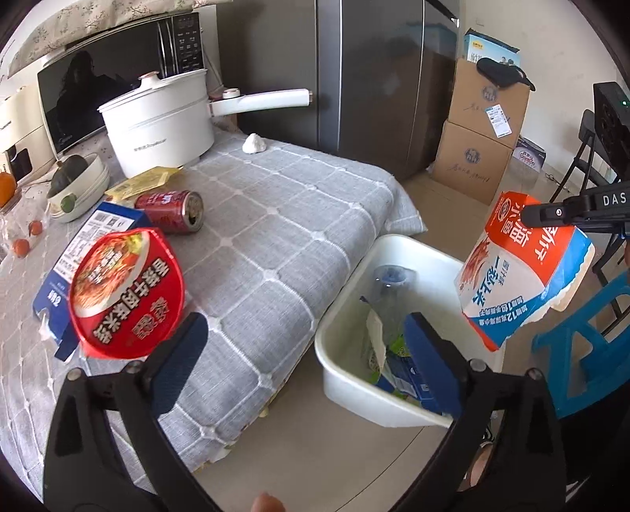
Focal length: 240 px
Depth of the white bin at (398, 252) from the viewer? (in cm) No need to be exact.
34 centimetres
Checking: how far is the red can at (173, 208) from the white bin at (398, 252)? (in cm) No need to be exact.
31 centimetres
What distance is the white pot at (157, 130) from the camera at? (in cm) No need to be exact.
32 centimetres
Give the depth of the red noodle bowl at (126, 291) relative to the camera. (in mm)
152 millimetres
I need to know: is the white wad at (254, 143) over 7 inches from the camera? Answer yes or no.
Yes
